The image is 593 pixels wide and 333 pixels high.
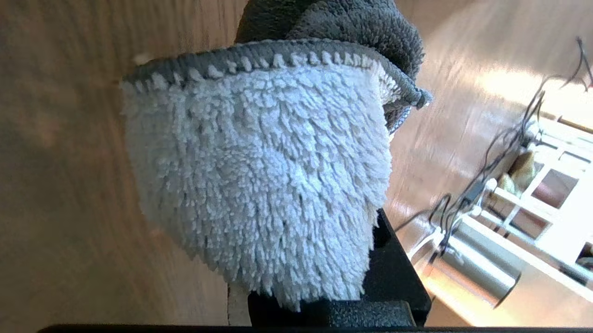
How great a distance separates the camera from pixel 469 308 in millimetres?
1345

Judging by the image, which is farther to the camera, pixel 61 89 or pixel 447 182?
pixel 447 182

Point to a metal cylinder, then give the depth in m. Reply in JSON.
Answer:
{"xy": [482, 268], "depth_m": 1.211}

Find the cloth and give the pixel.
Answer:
(264,184)

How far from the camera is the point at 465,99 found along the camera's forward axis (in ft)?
2.051

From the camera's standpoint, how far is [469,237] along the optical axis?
1269 millimetres

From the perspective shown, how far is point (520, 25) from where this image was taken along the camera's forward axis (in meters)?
0.606

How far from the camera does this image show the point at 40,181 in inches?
7.23

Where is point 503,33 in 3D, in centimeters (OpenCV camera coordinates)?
(40.1, -26.7, 57.7)

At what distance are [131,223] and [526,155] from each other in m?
1.577

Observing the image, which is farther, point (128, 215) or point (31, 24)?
point (128, 215)

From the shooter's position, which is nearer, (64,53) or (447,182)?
(64,53)

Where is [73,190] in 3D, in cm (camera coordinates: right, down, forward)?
(-14.8, 1.3, 19.8)

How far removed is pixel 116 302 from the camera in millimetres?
261

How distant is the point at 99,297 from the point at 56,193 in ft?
0.349

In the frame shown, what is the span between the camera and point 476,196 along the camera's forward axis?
4.006 ft

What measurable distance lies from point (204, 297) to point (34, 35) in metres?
0.281

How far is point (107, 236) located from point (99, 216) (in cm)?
2.0

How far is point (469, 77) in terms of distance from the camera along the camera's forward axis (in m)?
0.580
